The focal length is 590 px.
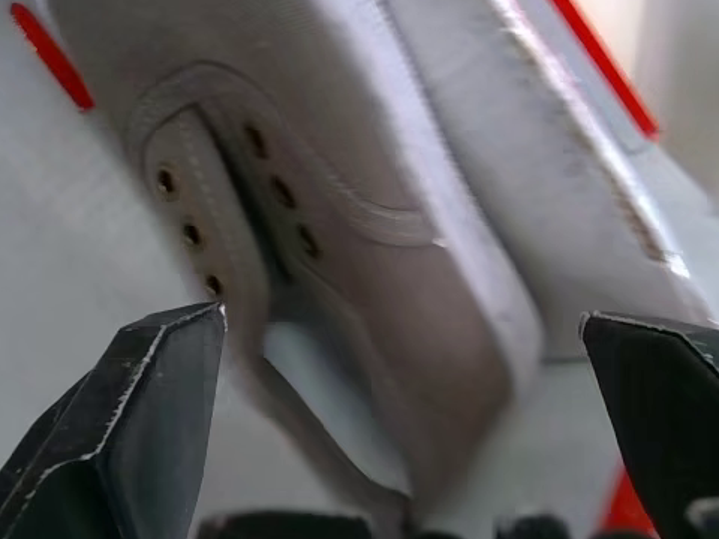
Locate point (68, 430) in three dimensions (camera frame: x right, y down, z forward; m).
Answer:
(-0.031, 0.017, 0.062)

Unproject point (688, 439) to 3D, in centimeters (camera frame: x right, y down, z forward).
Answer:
(4.2, 2.2, 7.3)

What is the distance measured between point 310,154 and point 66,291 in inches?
2.56

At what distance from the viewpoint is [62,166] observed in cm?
13.4

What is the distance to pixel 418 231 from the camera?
0.098 meters

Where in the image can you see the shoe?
(343, 222)

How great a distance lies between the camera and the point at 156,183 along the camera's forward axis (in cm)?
13.6

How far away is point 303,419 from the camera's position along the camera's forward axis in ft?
0.466

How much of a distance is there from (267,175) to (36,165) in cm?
5.6

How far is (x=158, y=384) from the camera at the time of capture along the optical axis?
0.235ft

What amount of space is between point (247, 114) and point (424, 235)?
39 millimetres

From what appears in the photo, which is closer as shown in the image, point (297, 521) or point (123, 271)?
point (297, 521)

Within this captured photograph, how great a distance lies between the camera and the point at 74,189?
0.439 feet

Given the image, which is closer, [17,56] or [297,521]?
[297,521]

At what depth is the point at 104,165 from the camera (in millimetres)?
139

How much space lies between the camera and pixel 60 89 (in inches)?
5.42

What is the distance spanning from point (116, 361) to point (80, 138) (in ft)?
0.277

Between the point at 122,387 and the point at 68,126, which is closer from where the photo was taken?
the point at 122,387
